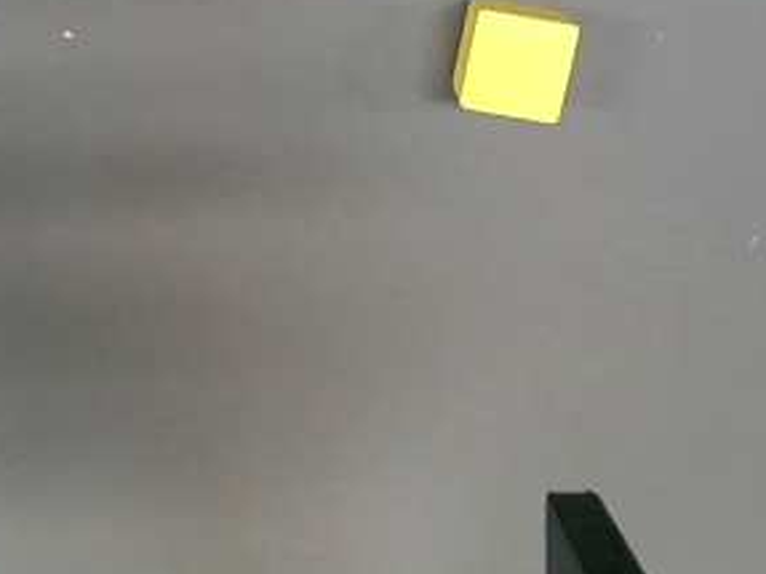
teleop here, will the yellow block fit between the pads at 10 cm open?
Yes
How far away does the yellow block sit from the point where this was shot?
49.7 cm
